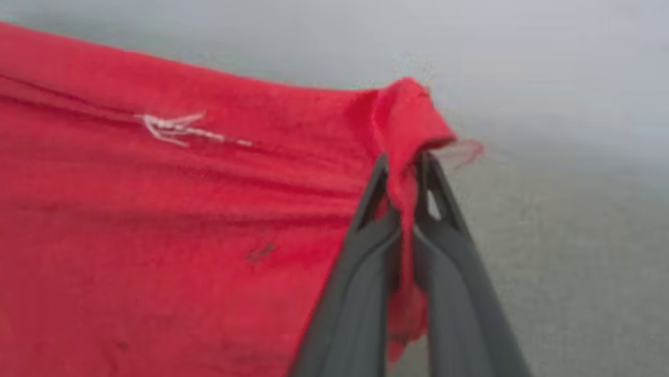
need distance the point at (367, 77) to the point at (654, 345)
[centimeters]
40.2

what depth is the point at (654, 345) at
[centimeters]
25.5

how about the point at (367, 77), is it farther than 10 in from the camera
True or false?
true

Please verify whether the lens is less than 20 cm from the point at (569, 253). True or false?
false

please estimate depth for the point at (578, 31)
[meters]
0.377

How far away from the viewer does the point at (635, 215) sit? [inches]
12.4

